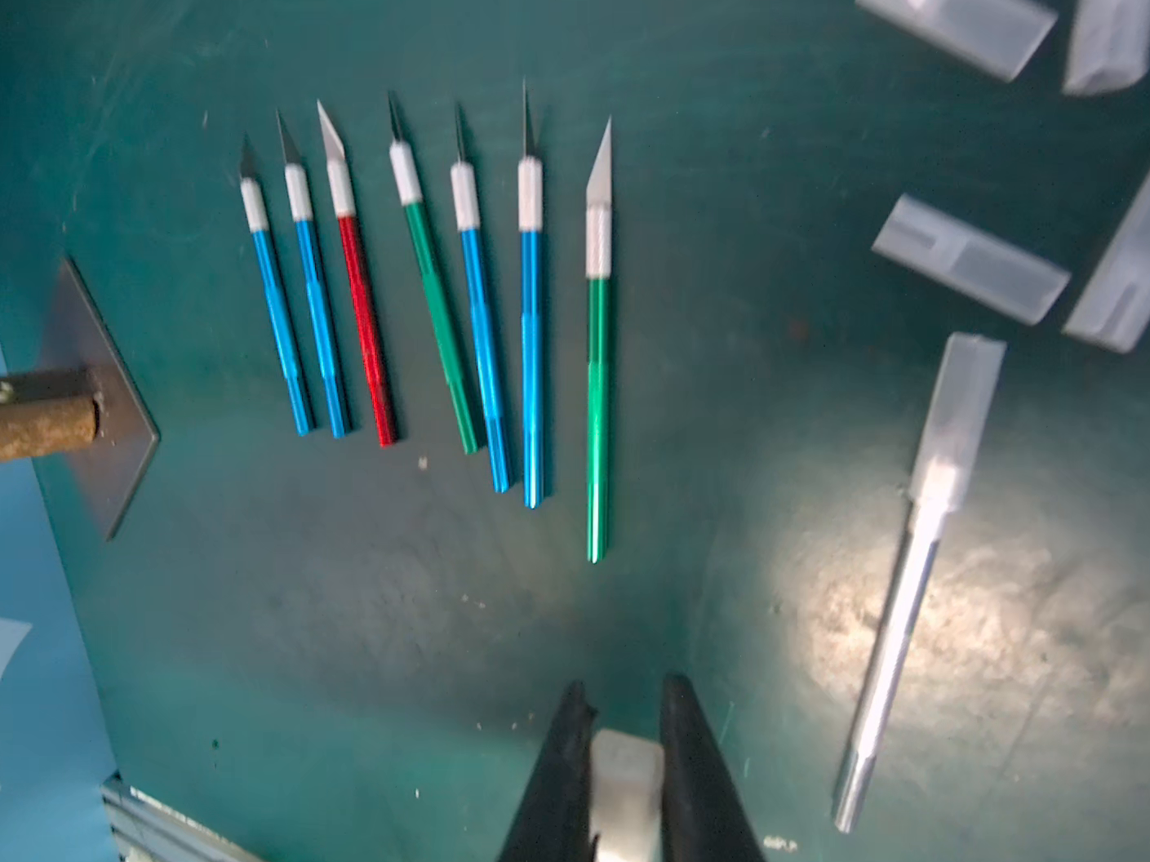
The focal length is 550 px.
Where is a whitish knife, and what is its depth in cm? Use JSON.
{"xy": [898, 618], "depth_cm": 15.5}
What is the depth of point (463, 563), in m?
0.236
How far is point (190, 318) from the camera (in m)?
0.306
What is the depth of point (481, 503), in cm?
22.5
